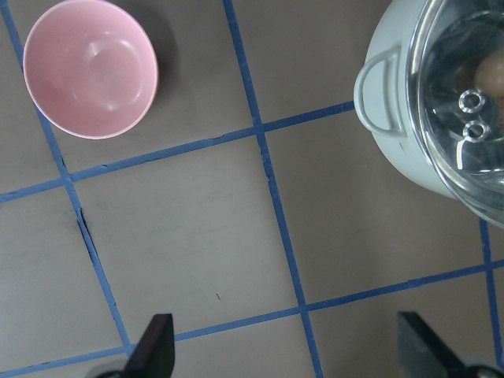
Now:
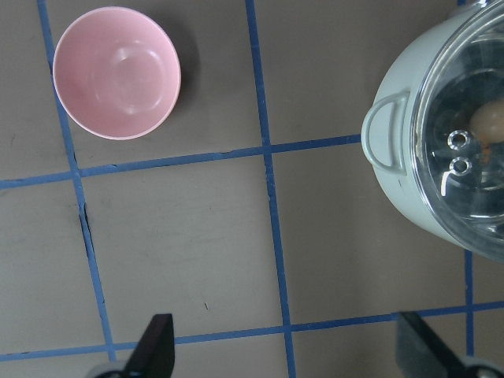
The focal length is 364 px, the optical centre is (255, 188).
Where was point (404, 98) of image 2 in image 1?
[395, 54]
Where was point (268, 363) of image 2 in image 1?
[289, 345]
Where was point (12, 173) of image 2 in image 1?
[3, 187]
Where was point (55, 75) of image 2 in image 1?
[27, 80]
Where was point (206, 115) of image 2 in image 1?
[191, 101]
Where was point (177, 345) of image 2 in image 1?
[192, 339]
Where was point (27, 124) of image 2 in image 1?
[10, 134]
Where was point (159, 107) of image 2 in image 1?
[140, 99]
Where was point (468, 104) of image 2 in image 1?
[466, 52]
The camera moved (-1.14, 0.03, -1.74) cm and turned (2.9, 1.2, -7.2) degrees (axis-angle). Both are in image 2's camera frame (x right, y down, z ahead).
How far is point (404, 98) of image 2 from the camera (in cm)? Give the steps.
Same point in image 1: (395, 54)
Lens distortion: small
Without the rotation = (395, 54) rotated by (-2.9, -1.2, 7.2) degrees = (398, 93)
Disparity in x = 398 − 404 = -6 px, too small to triangulate
Depth by eye ≈ 31.7 cm
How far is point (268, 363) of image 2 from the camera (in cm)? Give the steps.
Same point in image 1: (289, 345)
Lens distortion: small
Without the rotation = (289, 345) rotated by (-2.9, -1.2, 7.2) degrees = (261, 370)
Disparity in x = 261 − 268 = -7 px, too small to triangulate
Depth by eye ≈ 49.0 cm
